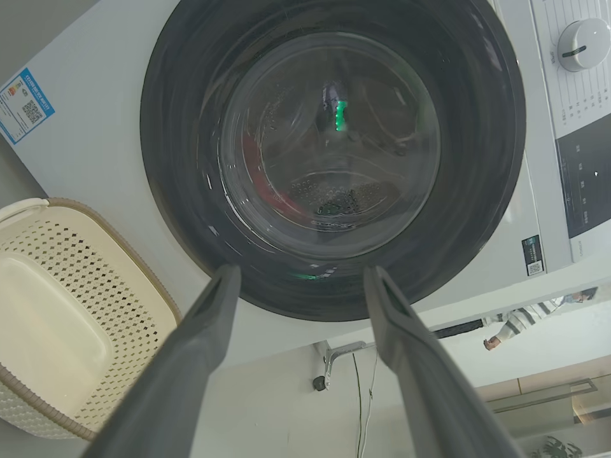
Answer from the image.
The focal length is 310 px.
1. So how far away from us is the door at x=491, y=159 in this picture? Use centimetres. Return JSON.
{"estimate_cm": 37.0}
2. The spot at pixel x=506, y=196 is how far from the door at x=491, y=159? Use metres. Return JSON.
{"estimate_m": 0.049}
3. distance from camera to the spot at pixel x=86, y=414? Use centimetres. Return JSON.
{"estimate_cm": 42.6}
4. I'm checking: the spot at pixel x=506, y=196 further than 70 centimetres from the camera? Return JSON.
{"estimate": false}
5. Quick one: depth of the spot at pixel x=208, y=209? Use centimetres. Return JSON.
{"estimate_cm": 44.4}
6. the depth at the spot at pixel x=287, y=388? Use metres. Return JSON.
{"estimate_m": 1.091}
